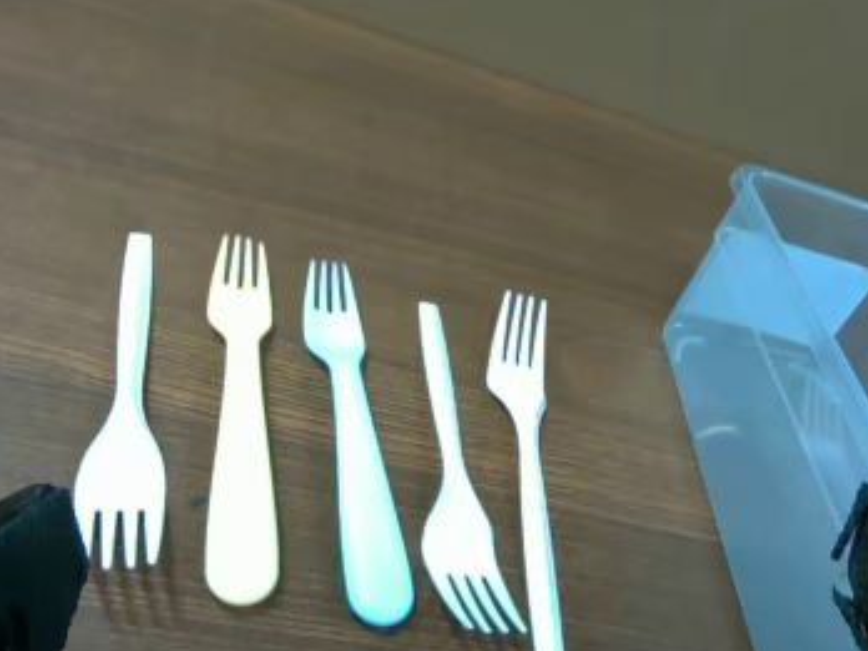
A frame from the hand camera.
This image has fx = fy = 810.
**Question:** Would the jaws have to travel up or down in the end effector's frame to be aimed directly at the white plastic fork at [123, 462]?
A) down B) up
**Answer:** A

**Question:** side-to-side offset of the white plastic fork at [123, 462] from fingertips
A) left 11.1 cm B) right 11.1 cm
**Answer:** A

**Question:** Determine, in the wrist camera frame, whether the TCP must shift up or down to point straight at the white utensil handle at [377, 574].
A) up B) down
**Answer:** B

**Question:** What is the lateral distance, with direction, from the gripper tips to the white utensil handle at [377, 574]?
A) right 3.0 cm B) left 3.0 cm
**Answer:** B

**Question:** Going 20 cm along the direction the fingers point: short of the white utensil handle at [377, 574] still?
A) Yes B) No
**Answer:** B

